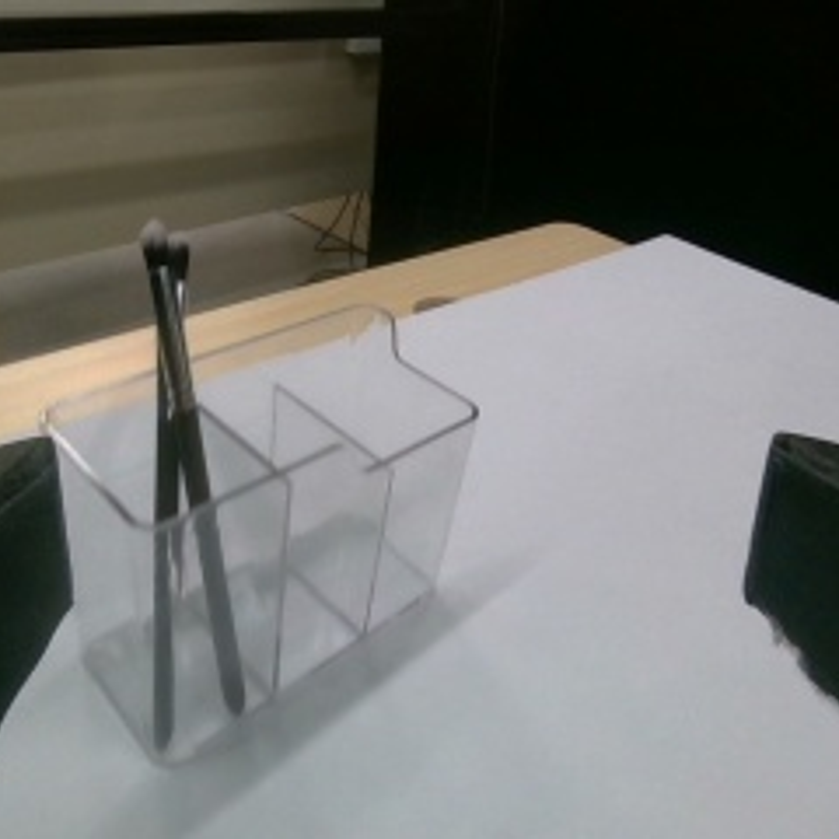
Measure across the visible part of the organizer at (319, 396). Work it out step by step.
Actual span: about 11.0 cm
Opposite edges: (217, 350), (321, 662)
Span in pixels = sqrt((321 - 217)^2 + (662 - 350)^2) = 329 px
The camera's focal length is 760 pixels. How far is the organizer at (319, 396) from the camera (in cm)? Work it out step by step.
Distance from the camera = focal length * actual span / span in pixels = 760 * 11.0 / 329 = 25.4 cm
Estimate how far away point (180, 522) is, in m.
0.18
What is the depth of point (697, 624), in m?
0.30
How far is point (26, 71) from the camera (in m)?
1.28
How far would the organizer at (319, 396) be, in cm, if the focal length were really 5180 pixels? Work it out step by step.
Distance from the camera = focal length * actual span / span in pixels = 5180 * 11.0 / 329 = 173.2 cm
